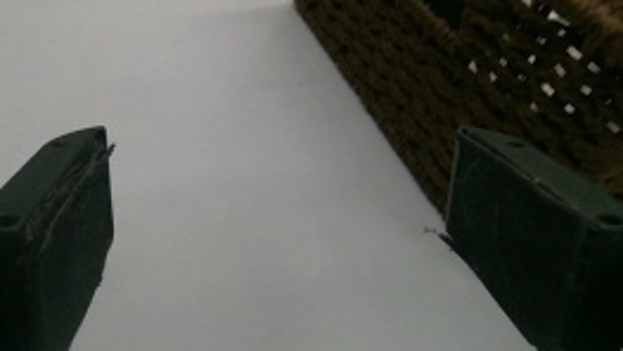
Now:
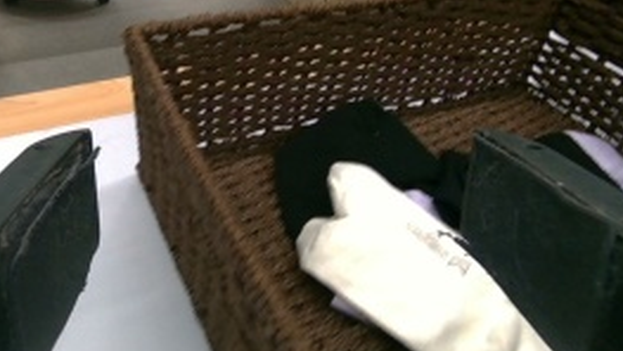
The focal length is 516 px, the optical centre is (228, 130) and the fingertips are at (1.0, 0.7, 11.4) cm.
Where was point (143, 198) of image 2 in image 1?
[298, 18]
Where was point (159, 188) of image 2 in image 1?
[326, 2]
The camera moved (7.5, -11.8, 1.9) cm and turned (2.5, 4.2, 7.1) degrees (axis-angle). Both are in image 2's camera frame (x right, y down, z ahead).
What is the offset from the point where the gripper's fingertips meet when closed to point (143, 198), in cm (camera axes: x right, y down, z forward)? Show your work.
In image 1: (298, 18)
Lens distortion: small
With the camera's turn undone = (298, 18) rotated by (-2.5, -4.2, -7.1) degrees = (247, 37)
Shift in y = 37 - 198 = -161 px
Pixels from centre = 37 - 130 = -93 px
Depth = (focal length * move down - pixels from centre * move ahead) / shift = (516 * (-11.8) - (-93) * 1.9) / (-161) = (-6088.8 - (-176.7)) / (-161) = -5912.1 / (-161) = 36.7 cm
Right of the camera = (x - centre x) * depth / focal length = (143 - 228) * 36.7 / 516 = -6.0 cm
Down from the camera = (y - centre y) * depth / focal length = (198 - 130) * 36.7 / 516 = 4.8 cm
Offset = (right, down, depth) - fingertips = (-6.0, 4.8, 36.7) - (1.0, 0.7, 11.4) = (-7.0, 4.1, 25.3) cm
Is that point where the fingertips would close? no
